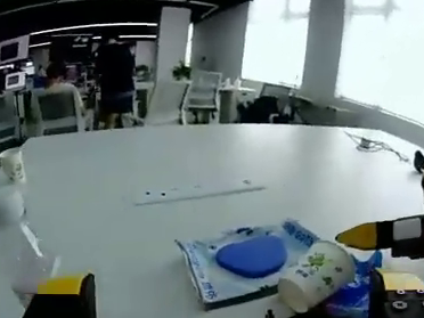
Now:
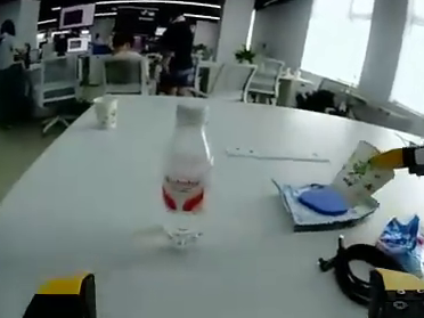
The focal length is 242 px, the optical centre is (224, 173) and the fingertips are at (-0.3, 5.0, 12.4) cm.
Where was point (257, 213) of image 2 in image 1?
[159, 288]
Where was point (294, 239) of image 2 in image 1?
out of view
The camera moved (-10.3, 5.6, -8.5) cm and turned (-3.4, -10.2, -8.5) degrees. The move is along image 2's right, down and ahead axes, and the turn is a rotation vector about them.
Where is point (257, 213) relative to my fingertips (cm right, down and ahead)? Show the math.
Match in image 1: (159, 288)
Lens distortion: too large to triangulate
Depth ≈ 38.3 cm
Right of the camera ≈ 5.3 cm
Down from the camera ≈ 6.5 cm
Offset = (right, down, depth) - fingertips = (5.3, 6.5, 38.3) - (-0.3, 5.0, 12.4) = (5.6, 1.5, 25.9) cm
If I closed now, would that point be between the fingertips? no
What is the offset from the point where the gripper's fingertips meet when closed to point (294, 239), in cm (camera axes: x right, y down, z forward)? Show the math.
Match in image 1: out of view, so can't triangulate
Depth ≈ 33.7 cm
Right of the camera ≈ 10.4 cm
Down from the camera ≈ 9.8 cm
Offset = (right, down, depth) - fingertips = (10.4, 9.8, 33.7) - (-0.3, 5.0, 12.4) = (10.7, 4.8, 21.3) cm
If I closed now, would that point be between the fingertips? no
